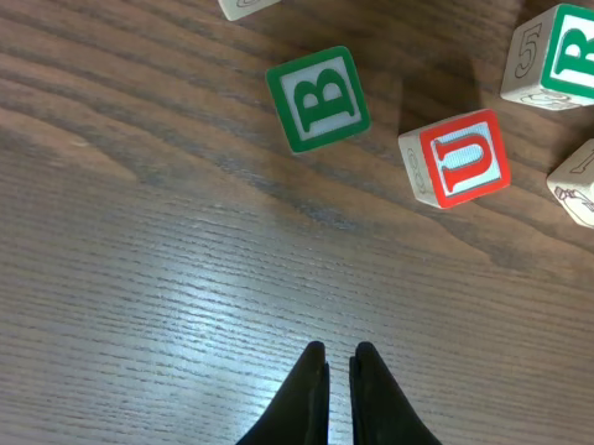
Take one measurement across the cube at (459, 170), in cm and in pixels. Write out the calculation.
Real size ~ 3.0 cm
Edge pixels: (444, 121), (469, 199)
Size in the image = sqrt((469 - 444)**2 + (199 - 121)**2) = 82 px
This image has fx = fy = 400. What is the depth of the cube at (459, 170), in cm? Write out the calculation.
Depth = focal length * real size / size in the image = 400 * 3.0 / 82 = 14.6 cm
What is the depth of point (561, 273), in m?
0.193
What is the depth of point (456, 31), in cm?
16.9
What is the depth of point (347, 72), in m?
0.137
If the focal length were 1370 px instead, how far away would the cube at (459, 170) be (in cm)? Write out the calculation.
Depth = focal length * real size / size in the image = 1370 * 3.0 / 82 = 50.1 cm
